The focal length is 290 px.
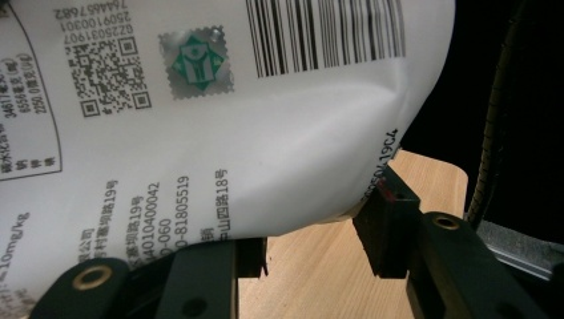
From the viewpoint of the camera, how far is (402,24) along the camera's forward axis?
6.4cm

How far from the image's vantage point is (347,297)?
0.657 ft

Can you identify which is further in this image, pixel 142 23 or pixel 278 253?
pixel 278 253

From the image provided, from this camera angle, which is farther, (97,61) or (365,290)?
(365,290)

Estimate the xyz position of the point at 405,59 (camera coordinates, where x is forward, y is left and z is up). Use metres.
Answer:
(0.066, -0.028, 0.023)

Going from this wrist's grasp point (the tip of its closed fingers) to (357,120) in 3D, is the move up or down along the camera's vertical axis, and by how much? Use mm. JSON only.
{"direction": "up", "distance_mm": 17}

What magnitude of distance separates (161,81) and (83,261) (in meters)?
0.045

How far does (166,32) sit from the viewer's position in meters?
0.068

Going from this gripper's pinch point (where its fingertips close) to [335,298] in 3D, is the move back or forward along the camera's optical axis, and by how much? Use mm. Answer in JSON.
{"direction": "forward", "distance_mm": 86}

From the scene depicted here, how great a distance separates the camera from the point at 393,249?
78 mm

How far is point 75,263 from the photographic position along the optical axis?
0.064 metres

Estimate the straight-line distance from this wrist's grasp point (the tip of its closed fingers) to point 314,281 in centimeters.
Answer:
12.7

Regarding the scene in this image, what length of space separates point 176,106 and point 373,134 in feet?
0.161

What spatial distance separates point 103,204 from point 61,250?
13mm

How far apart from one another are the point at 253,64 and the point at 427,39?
40mm

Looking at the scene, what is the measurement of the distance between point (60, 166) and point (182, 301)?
51 millimetres

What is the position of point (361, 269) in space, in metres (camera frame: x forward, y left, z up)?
(0.221, -0.060, -0.084)

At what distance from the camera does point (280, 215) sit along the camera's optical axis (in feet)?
0.224

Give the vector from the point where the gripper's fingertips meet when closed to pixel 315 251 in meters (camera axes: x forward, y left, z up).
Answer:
(0.119, -0.017, -0.067)

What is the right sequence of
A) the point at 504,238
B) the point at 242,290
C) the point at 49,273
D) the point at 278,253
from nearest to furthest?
the point at 49,273
the point at 242,290
the point at 278,253
the point at 504,238

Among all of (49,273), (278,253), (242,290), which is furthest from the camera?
(278,253)

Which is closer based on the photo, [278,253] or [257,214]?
[257,214]

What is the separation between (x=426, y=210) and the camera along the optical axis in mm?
282

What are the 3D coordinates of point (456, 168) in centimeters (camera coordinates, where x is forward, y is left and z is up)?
(34.9, -21.2, -1.0)

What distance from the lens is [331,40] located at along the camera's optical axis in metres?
0.066

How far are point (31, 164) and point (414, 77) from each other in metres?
0.097

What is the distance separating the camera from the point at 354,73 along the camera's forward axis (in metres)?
0.068
